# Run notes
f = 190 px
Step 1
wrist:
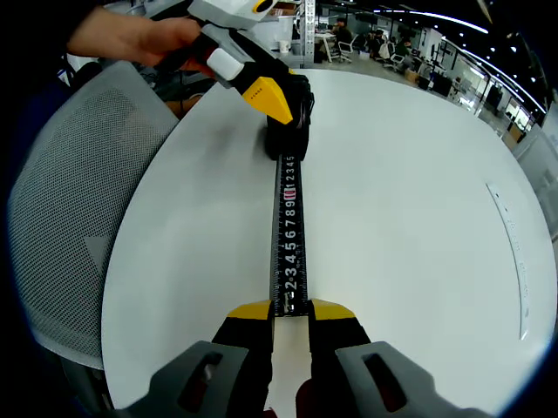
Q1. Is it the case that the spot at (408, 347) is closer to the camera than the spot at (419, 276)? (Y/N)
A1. Y.

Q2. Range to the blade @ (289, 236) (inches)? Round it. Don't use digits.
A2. Five inches.

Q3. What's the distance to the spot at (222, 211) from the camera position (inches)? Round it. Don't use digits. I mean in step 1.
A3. Seven inches.

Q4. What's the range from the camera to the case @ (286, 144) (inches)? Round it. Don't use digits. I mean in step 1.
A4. Seven inches.

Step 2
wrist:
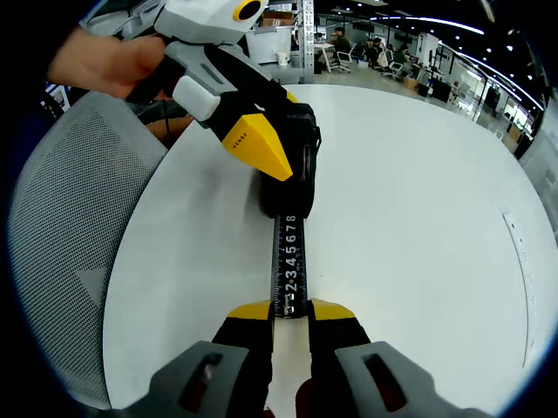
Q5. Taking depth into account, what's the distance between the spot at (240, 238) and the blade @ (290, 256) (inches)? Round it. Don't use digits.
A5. Two inches.

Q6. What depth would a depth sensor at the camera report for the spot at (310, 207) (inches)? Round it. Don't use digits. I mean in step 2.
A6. Six inches.

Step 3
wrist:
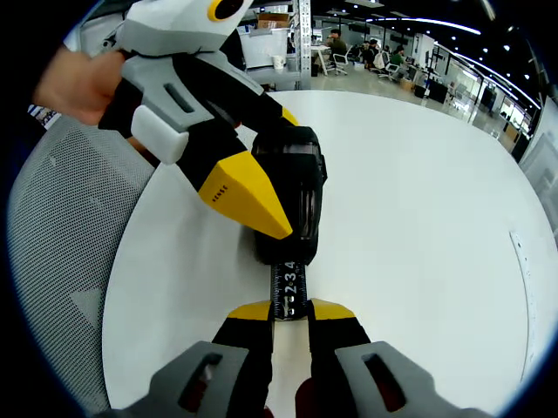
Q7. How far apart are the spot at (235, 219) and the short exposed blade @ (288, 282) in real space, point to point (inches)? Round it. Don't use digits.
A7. Two inches.

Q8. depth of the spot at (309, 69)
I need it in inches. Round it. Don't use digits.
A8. Twenty-seven inches.

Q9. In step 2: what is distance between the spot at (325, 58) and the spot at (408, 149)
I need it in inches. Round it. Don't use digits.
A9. One hundred eighty-seven inches.

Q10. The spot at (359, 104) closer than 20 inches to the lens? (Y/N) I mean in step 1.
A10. Y.

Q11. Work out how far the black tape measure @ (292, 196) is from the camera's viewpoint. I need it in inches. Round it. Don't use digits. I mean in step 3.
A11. Four inches.

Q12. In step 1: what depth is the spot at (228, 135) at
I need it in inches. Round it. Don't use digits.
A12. Nine inches.

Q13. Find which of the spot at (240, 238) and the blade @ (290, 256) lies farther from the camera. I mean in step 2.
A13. The spot at (240, 238).

